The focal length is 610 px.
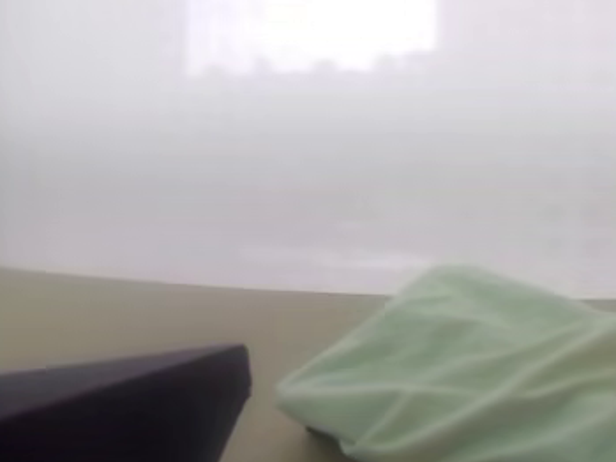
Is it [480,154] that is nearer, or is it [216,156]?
[480,154]

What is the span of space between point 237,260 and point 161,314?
20.0cm

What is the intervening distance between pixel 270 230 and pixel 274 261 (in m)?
0.038

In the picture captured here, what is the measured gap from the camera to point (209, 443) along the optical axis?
96 millimetres

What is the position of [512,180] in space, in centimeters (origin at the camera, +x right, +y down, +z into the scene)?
(21.8, -5.4, 62.3)

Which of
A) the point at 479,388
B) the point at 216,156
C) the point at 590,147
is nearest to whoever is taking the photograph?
the point at 479,388

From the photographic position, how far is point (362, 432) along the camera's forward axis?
28.4cm

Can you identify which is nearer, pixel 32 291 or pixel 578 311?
pixel 578 311

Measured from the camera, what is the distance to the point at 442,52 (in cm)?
61.2

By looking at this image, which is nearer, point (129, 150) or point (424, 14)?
point (424, 14)

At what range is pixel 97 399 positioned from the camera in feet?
0.226

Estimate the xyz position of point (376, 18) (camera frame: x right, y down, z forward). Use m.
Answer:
(0.068, -0.228, 0.621)

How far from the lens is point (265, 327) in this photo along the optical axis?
0.503m

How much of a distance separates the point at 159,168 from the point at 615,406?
1.991 ft

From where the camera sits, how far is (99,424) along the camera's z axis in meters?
0.069

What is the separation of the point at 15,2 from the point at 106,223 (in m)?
0.336

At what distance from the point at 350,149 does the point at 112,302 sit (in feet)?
0.987

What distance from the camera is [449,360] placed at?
0.311 metres

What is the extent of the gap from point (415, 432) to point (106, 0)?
0.650m

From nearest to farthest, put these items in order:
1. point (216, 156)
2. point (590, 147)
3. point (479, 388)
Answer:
point (479, 388) → point (590, 147) → point (216, 156)

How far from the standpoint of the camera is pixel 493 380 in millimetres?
279

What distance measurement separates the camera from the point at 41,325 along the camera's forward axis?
0.518 metres

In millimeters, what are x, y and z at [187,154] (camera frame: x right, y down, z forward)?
(-145, -89, 712)
